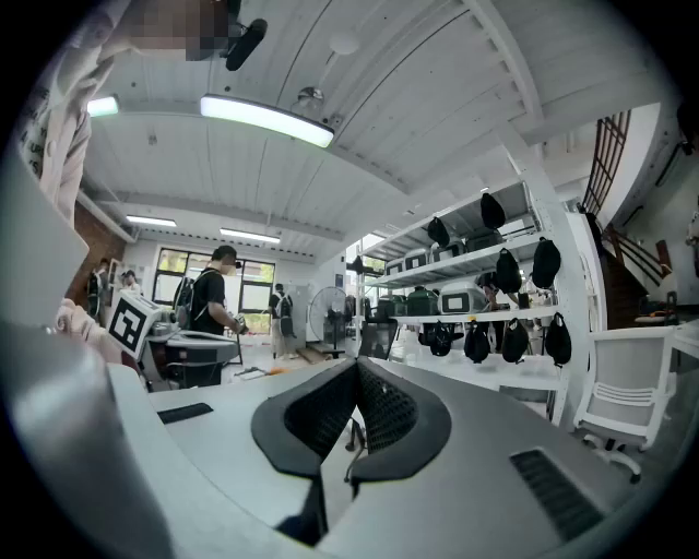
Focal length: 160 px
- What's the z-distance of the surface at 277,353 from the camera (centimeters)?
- 354.5 centimeters
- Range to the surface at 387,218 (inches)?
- 103.5 inches
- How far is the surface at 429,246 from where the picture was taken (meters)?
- 1.818 meters
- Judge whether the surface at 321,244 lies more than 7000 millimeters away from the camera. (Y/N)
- N
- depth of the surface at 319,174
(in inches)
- 77.4 inches
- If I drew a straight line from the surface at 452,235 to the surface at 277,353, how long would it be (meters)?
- 4.106 meters
